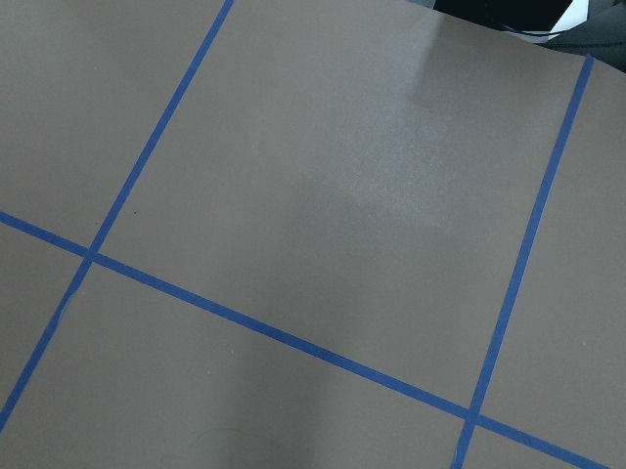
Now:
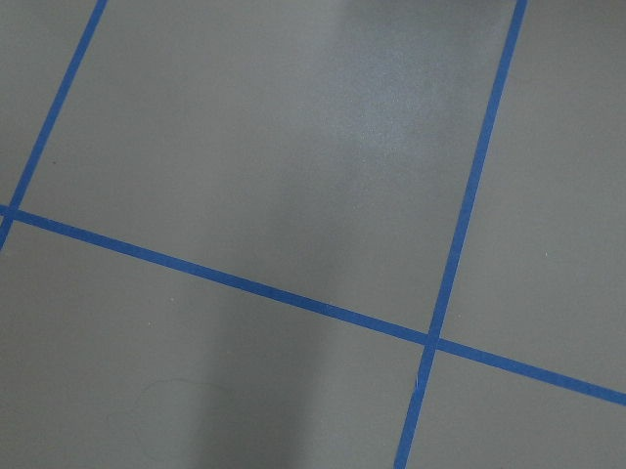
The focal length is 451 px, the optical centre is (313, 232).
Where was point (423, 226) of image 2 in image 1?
[470, 305]
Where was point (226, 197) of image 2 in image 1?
[289, 260]
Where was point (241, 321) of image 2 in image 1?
[293, 379]
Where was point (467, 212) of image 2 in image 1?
[512, 296]
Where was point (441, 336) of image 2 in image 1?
[481, 412]
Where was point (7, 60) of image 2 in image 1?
[101, 114]
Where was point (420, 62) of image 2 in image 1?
[476, 152]
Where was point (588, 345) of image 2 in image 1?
[620, 435]
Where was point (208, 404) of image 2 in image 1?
[257, 455]
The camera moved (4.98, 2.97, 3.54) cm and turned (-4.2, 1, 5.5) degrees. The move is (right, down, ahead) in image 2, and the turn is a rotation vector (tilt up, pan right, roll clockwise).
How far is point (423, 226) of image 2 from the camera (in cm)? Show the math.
In image 1: (470, 305)
Lens distortion: small
With the camera's turn undone = (470, 305) rotated by (4.2, -1, -5.5) degrees = (465, 256)
Disparity in x = 465 - 423 = 42 px
Pixels from centre = 465 - 313 = 152 px
Depth = (focal length * move right - pixels from centre * move ahead) / disparity = (451 * 4.98 - 152 * 3.54) / 42 = (2245.98 - 538.08) / 42 = 1707.9 / 42 = 40.7 cm
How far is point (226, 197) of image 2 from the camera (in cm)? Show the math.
In image 1: (289, 260)
Lens distortion: small
With the camera's turn undone = (289, 260) rotated by (4.2, -1, -5.5) degrees = (282, 230)
Disparity in x = 282 - 226 = 56 px
Pixels from centre = 282 - 313 = -31 px
Depth = (focal length * move right - pixels from centre * move ahead) / disparity = (451 * 4.98 - (-31) * 3.54) / 56 = (2245.98 - (-109.74)) / 56 = 2355.72 / 56 = 42.1 cm
